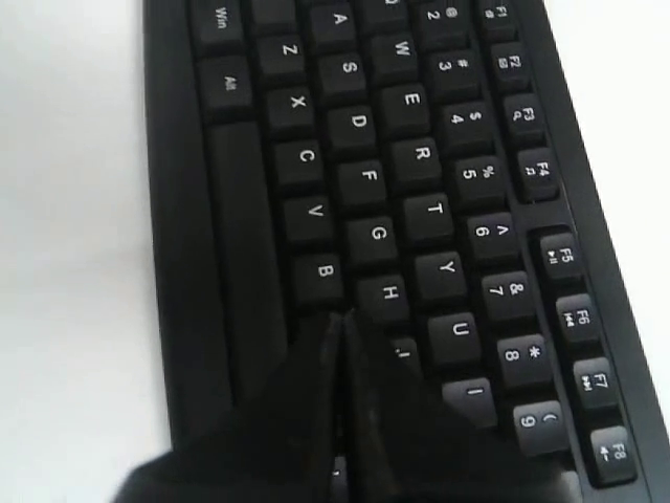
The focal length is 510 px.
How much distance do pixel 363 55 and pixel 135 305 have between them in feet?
0.372

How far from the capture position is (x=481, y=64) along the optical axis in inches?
7.00

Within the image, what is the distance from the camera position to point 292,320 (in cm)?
15.8

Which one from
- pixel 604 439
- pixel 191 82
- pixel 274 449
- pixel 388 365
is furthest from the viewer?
pixel 191 82

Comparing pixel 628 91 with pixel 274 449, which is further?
pixel 628 91

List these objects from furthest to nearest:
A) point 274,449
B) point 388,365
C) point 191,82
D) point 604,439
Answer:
point 191,82, point 604,439, point 388,365, point 274,449

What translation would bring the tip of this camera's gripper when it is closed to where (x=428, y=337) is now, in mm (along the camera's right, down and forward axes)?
(27, -2, 35)

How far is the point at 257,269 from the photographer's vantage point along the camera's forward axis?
16.0 cm

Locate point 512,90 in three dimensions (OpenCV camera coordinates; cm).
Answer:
(6.0, -4.8, 17.6)

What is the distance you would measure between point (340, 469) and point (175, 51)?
0.143 metres

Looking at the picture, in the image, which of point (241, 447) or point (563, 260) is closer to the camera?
point (241, 447)

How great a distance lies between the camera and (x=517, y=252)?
162 mm

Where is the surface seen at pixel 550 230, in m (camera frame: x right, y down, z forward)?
(0.069, 0.000, 0.166)

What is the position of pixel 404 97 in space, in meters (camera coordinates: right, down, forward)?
(0.023, -0.044, 0.172)

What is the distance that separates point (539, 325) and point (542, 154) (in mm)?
55

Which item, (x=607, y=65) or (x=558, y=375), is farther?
(x=607, y=65)

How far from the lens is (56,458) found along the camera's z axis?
15.8 cm

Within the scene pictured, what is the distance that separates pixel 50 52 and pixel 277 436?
178 mm

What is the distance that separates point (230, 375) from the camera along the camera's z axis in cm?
15.4

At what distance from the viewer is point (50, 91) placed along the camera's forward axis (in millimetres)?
184

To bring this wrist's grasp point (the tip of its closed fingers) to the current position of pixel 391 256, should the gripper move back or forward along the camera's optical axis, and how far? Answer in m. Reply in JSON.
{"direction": "forward", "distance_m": 0.041}

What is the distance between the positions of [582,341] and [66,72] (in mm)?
194

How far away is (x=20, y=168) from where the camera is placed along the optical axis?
17.8 centimetres

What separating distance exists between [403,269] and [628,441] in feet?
0.267

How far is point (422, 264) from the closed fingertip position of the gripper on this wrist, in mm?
53

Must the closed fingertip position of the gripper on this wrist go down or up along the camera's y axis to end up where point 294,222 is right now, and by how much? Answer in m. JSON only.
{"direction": "up", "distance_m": 0.036}

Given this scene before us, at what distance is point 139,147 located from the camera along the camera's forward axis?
181 millimetres
